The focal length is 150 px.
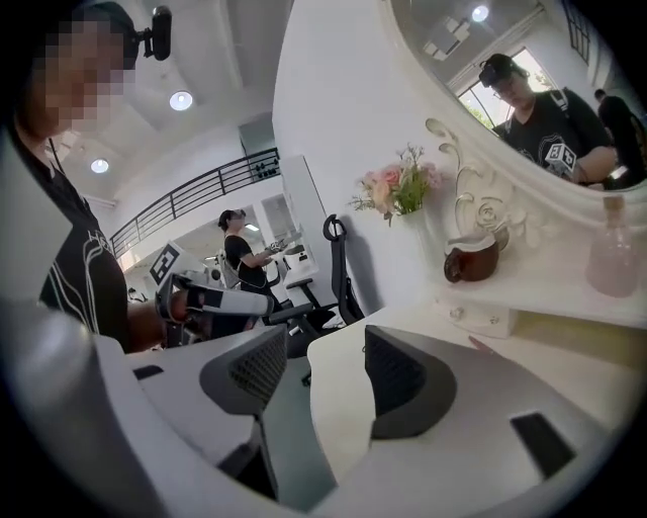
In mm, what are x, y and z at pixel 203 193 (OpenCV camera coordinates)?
(-2984, -1491, 3003)

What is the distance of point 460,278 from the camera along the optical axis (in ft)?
0.673

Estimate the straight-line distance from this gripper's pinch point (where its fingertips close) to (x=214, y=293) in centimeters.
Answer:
12.9

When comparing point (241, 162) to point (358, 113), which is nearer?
point (358, 113)

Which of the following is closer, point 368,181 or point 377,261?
point 368,181

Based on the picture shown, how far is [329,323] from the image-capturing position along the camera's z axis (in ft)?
3.322

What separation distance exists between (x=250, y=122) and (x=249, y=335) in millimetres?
5357

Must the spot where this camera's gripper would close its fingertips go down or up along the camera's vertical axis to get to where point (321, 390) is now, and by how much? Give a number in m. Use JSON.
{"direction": "down", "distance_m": 0.188}

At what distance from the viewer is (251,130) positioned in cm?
331.9

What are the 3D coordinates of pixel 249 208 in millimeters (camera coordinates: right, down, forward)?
(-1736, -1039, 3177)

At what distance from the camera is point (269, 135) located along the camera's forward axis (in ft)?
11.149

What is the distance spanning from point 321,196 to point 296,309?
3.138 feet

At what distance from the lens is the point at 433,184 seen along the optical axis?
0.880 ft

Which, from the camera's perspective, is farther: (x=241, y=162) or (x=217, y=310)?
(x=241, y=162)

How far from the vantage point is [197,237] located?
325.1 cm

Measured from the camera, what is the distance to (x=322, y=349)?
1.098 ft

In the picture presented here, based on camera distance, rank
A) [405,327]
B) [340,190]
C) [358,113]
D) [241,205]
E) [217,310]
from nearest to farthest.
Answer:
1. [217,310]
2. [405,327]
3. [358,113]
4. [340,190]
5. [241,205]

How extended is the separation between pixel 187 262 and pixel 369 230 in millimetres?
731

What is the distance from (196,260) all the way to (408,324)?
0.428 metres

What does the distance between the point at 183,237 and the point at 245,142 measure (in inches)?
118.06

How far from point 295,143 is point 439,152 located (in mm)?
1642

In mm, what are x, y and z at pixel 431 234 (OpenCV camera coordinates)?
(266, -52, 339)

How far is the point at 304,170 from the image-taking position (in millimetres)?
1355

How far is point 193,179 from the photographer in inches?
112.83

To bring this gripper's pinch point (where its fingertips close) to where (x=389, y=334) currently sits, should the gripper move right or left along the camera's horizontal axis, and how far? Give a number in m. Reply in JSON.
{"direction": "right", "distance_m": 0.042}

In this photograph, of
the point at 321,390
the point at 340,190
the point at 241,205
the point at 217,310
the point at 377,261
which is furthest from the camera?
the point at 241,205

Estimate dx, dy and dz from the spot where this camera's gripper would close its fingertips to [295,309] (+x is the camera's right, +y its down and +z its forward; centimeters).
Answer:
(-15.3, 23.7, 67.1)
